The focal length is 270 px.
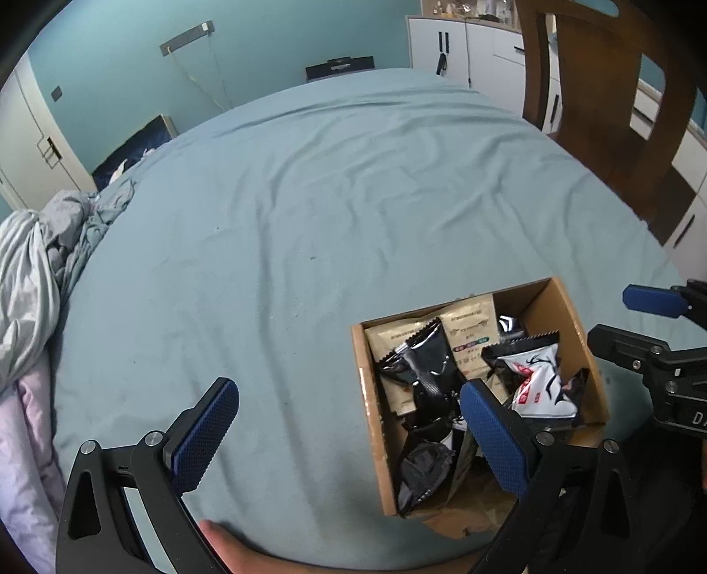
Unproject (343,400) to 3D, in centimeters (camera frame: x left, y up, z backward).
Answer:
(0.6, -8.7, -22.8)

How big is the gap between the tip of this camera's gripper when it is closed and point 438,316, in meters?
0.087

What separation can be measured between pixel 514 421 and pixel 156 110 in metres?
2.041

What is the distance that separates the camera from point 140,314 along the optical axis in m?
0.304

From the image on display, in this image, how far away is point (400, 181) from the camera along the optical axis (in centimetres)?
35.6

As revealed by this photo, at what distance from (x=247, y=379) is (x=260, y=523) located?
0.143m

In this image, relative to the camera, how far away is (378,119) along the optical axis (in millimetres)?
467

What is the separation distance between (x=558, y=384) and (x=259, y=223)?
0.367m

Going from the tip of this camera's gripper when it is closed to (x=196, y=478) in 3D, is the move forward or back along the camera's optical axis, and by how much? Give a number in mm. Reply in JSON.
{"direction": "back", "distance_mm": 67}

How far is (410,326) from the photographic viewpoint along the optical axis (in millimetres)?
190

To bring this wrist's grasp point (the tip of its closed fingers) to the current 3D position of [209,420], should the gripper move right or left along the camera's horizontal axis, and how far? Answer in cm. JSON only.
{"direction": "left", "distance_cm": 4.9}

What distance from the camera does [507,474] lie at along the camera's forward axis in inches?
2.38

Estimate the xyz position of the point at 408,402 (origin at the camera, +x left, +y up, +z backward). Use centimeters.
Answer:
(-4.2, -7.4, -18.6)

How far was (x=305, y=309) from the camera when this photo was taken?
0.903 feet

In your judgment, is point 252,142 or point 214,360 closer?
point 214,360

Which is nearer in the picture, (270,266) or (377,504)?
(377,504)

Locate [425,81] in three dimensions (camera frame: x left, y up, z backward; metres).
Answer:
(-0.225, 0.662, -0.603)

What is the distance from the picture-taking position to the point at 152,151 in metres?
1.094

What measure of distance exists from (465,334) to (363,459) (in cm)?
13.1

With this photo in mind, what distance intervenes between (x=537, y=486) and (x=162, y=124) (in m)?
1.939

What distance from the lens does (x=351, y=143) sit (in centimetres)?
42.5

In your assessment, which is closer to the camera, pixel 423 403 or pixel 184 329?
pixel 423 403

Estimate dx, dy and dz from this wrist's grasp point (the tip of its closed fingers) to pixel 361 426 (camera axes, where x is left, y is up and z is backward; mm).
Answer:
(-9, -72, -84)

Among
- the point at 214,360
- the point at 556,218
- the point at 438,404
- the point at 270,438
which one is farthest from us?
the point at 556,218

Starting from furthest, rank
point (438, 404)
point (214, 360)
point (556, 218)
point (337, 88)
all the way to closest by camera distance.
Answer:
point (337, 88)
point (556, 218)
point (214, 360)
point (438, 404)

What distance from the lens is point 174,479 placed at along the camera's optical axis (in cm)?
5.2

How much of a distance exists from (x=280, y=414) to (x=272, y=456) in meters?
0.040
